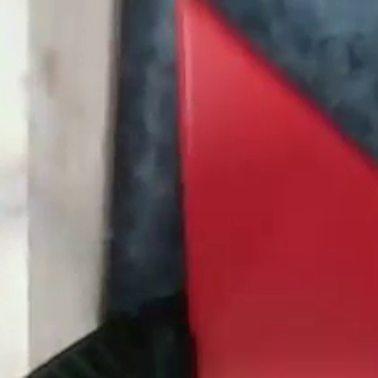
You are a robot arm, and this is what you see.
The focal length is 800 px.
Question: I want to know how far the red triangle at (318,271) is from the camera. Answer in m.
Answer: 0.107 m

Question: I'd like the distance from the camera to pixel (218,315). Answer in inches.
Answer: 4.3 in

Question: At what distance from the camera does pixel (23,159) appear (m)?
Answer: 0.106 m

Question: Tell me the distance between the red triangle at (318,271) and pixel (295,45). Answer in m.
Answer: 0.030 m

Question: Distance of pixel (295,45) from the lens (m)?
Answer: 0.099 m

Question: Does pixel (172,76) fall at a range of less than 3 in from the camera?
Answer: No

